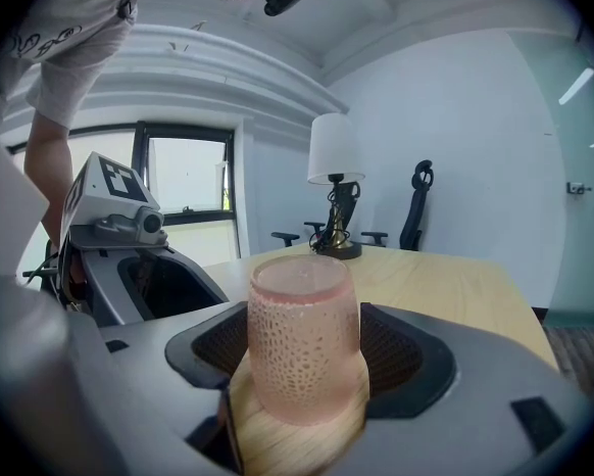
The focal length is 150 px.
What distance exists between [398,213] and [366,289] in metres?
1.285

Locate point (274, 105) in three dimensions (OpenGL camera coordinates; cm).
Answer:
(-24.7, 137.4, -128.9)

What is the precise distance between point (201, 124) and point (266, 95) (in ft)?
2.262

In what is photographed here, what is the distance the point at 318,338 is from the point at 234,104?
1.754 meters

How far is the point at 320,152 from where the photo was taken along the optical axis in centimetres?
34.8

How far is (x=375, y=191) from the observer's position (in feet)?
4.406

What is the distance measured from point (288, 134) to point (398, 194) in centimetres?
130.8

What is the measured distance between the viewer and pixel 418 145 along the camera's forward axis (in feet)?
3.101

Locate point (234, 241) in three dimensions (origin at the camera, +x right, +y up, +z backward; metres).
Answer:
(-0.676, -0.043, -1.602)

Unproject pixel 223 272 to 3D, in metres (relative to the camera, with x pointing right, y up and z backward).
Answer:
(-0.179, -0.084, -0.353)

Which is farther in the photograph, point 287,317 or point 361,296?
point 361,296

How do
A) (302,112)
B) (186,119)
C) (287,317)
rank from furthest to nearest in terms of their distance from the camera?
1. (302,112)
2. (186,119)
3. (287,317)

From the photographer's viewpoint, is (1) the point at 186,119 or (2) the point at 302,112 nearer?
(1) the point at 186,119

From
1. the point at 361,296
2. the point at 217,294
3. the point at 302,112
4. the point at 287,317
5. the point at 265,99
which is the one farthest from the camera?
the point at 302,112

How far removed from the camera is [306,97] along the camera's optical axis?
1.197 meters

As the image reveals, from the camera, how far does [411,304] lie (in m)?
0.167

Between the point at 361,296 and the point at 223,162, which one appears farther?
the point at 223,162

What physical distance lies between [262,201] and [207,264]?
34.35 inches

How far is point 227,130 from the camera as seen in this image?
4.299ft

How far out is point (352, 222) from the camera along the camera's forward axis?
158.6 cm

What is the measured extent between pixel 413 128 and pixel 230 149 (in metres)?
1.738

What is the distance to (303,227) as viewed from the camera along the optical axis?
1792 millimetres

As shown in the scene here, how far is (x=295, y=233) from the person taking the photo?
1.735 m
